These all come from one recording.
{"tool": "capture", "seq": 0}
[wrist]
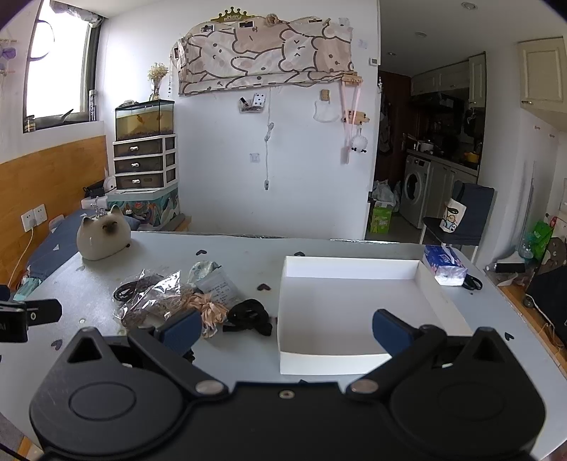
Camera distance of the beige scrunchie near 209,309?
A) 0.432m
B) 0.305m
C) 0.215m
A
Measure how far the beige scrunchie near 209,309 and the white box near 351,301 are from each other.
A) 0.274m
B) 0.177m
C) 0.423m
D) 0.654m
A
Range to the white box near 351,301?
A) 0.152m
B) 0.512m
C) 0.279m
B
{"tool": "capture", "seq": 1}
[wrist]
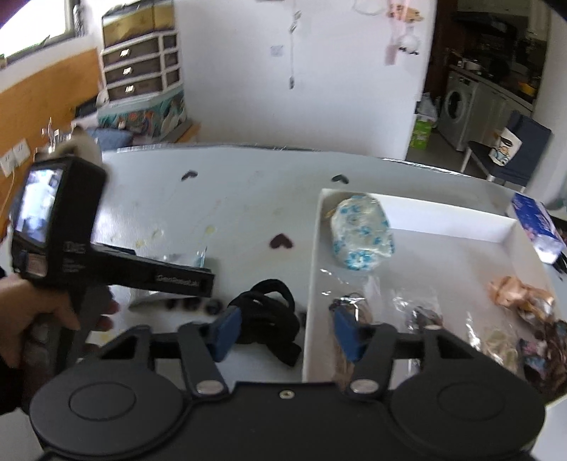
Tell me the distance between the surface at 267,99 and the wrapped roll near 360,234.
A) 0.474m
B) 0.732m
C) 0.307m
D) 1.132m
D
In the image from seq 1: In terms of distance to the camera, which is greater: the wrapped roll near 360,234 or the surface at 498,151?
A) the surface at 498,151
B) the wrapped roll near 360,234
A
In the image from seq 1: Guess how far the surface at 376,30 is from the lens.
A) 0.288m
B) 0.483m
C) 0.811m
C
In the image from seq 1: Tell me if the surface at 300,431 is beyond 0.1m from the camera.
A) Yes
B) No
B
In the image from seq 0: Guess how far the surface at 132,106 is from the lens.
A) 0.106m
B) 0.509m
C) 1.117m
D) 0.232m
C
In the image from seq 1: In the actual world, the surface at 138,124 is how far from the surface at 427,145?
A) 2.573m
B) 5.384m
A
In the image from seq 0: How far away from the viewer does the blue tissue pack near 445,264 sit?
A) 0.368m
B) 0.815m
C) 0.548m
C
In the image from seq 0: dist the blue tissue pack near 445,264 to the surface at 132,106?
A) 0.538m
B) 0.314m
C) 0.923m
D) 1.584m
D
